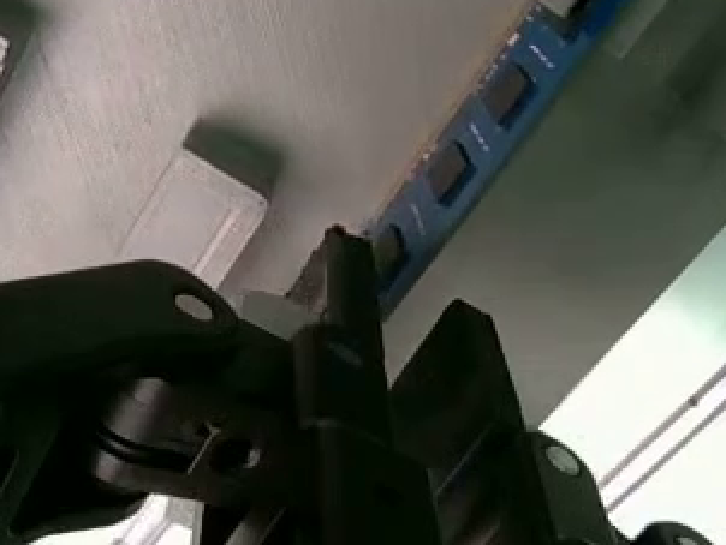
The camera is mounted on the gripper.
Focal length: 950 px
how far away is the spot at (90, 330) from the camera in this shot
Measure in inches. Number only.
3.8

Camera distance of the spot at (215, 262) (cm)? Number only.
16.6

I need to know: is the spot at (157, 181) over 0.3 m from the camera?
No.

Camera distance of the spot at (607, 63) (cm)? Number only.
16.5

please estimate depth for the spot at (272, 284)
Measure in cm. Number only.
17.8

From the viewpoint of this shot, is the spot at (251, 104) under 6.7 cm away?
No.

